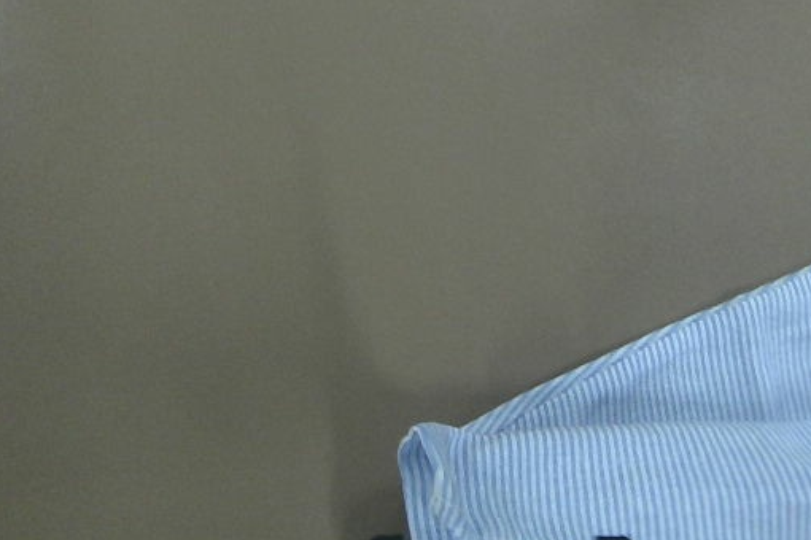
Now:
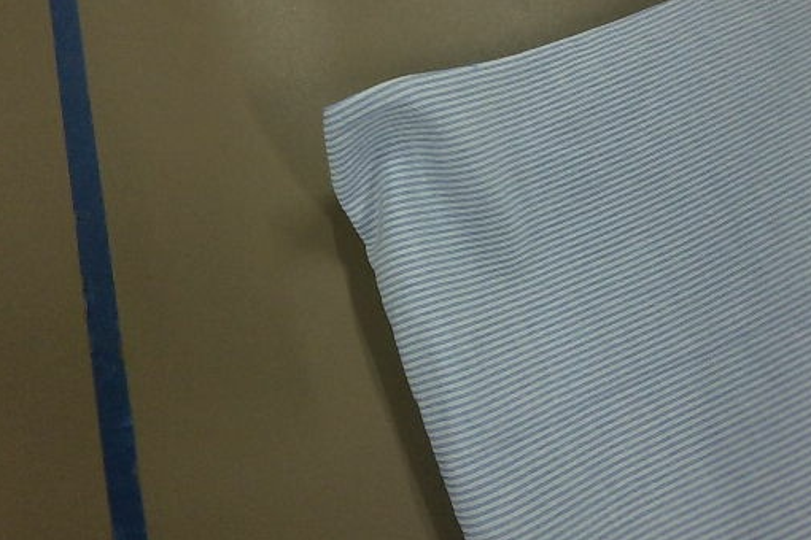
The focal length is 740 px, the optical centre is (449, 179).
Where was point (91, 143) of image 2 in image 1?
out of view
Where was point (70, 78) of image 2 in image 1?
out of view
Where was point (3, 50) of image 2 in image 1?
out of view
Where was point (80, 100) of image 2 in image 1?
out of view
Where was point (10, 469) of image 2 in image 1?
out of view
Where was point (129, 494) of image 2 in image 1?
out of view
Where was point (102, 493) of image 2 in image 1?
out of view
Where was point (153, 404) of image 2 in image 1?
out of view
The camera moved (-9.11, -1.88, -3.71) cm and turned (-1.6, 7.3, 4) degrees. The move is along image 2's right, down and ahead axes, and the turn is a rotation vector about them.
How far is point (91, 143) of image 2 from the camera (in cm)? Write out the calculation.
In image 1: out of view, so can't triangulate
Depth by eye ~ 26.5 cm
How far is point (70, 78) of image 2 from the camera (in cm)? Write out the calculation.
In image 1: out of view, so can't triangulate
Depth by eye ~ 27.1 cm
